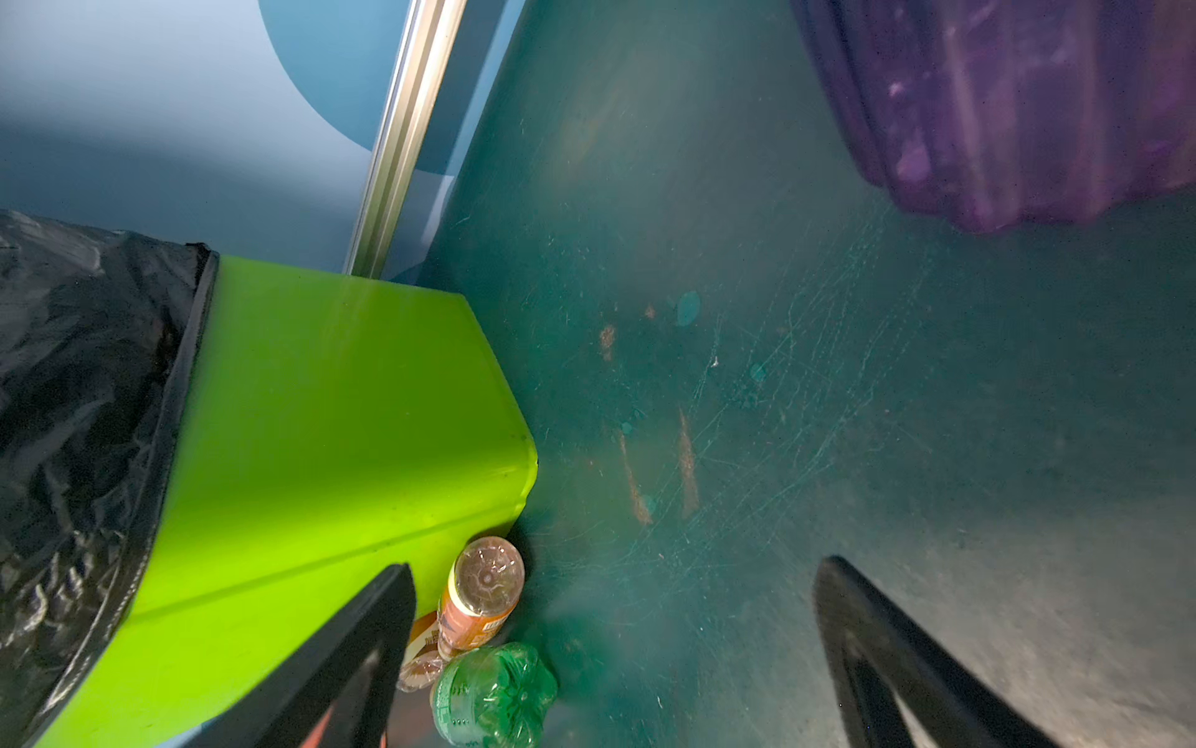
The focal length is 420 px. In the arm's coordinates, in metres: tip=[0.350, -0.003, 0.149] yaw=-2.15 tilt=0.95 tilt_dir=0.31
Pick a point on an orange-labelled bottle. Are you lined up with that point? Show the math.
Orange-labelled bottle: at (481, 596)
Where the gripper would land if it went straight down: (822, 479)
Error right in the picture ≈ -0.226 m
Error up in the picture ≈ -0.111 m
Picture right, in the arm's axes = (cos(yaw), sin(yaw)) = (cos(-2.15), sin(-2.15)) = (-0.547, -0.837)
Picture up, in the arm's axes = (-sin(yaw), cos(yaw)) = (0.837, -0.547)
Move = error right * picture right + error up * picture up = -0.226 * (-0.547, -0.837) + (-0.111) * (0.837, -0.547) = (0.031, 0.250) m
New position = tip + move = (0.350, -0.003) + (0.031, 0.250) = (0.381, 0.247) m
Length of the move = sqrt(0.031^2 + 0.250^2) = 0.252 m
Lined up (within 0.02 m)? 0.252 >= 0.02, so no
